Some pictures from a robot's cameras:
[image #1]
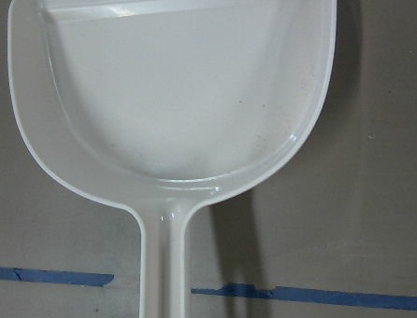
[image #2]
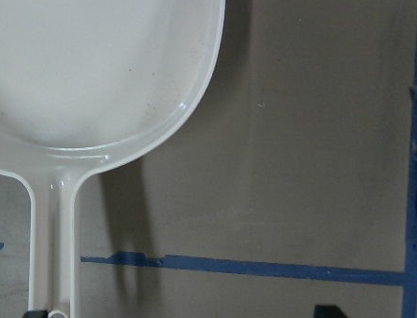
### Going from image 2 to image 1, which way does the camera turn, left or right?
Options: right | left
left

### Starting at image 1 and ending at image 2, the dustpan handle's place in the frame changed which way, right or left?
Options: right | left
left

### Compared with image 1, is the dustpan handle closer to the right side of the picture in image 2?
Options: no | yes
no

